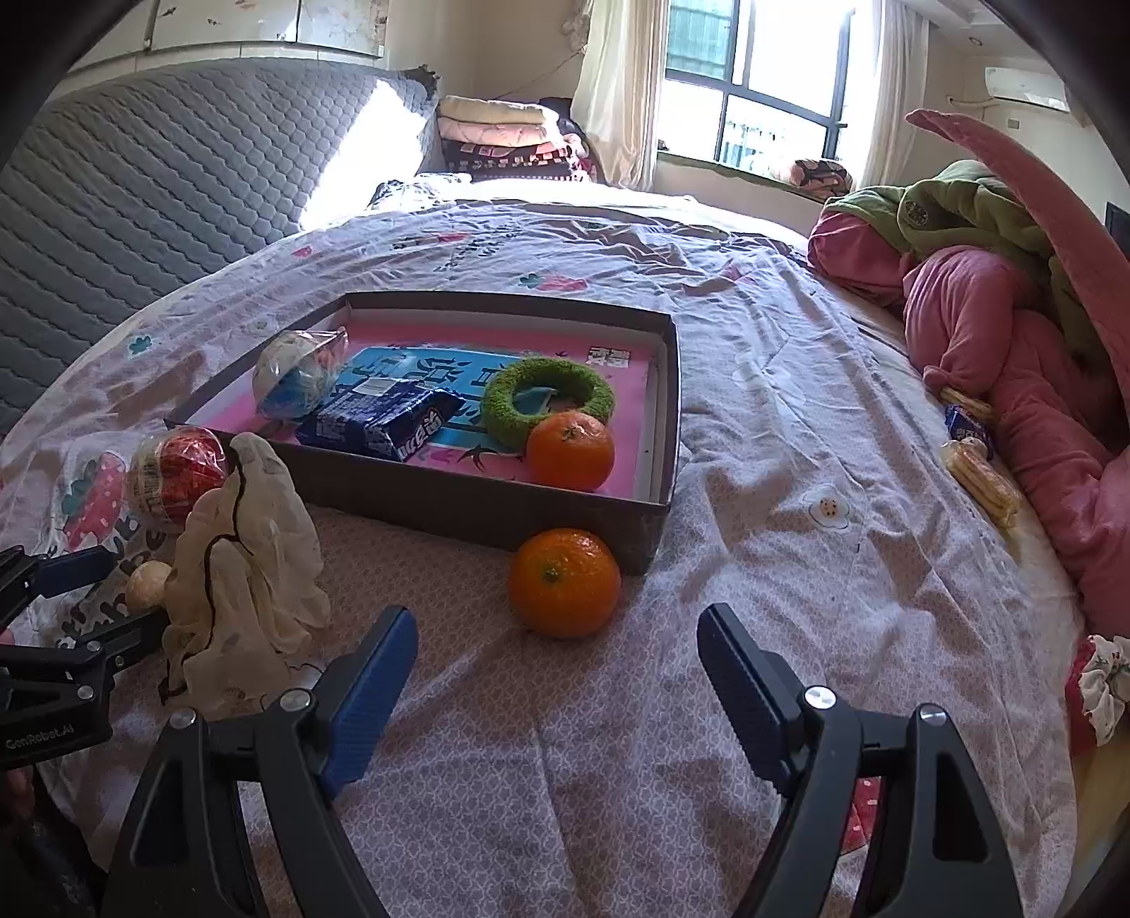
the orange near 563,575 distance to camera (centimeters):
14.0
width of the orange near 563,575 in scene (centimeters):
3.8
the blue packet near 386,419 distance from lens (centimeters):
19.1
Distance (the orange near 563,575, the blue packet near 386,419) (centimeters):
11.5
